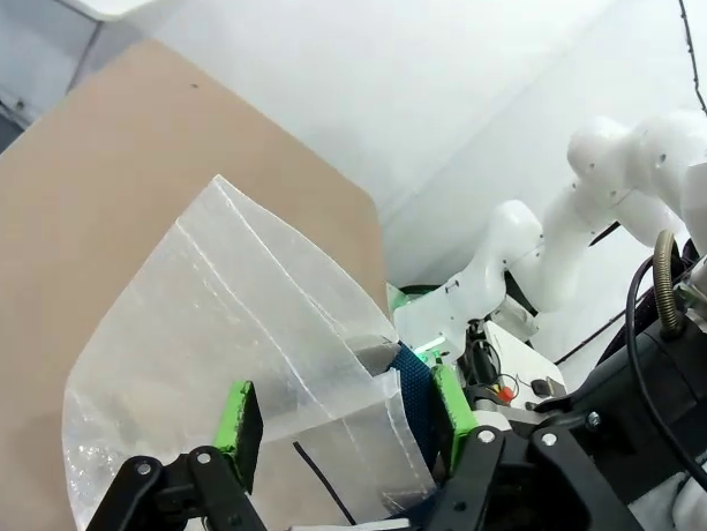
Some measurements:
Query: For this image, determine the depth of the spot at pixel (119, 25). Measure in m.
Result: 1.043 m
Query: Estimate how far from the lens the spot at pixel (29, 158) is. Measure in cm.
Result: 33.2 cm
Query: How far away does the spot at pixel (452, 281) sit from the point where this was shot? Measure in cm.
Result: 92.4 cm
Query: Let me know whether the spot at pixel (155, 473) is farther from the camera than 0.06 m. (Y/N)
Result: Y
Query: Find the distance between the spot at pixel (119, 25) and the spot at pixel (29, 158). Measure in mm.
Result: 1058 mm
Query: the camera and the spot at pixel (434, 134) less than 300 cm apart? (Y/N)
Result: Y
